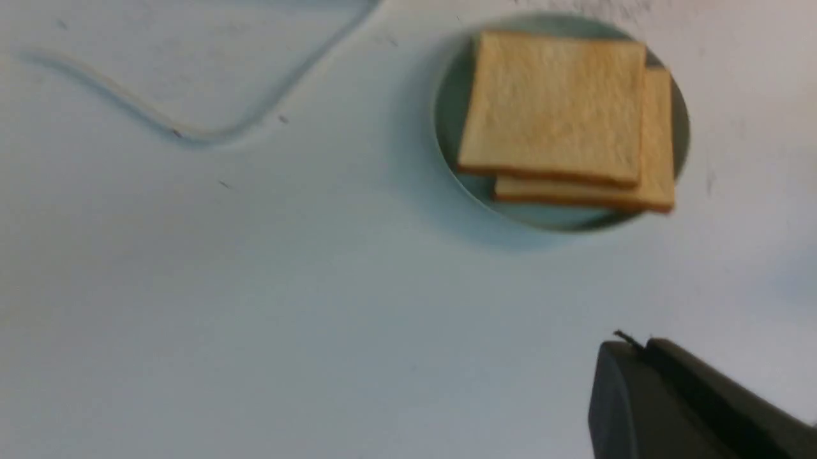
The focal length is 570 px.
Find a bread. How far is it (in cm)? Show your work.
Location: (554, 110)
Edge pixels: (470, 102), (640, 115)
Size in pixels = √((640 − 470)² + (115 − 102)²) = 170 px
Actual size ≈ 10.8 cm
Depth = focal length × actual size ÷ size in pixels = 570 × 10.8 ÷ 170 = 36.2 cm
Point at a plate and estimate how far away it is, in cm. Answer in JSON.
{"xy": [549, 217], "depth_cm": 37.1}
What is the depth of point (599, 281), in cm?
36.4
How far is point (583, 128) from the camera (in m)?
0.36
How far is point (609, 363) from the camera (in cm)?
10.7
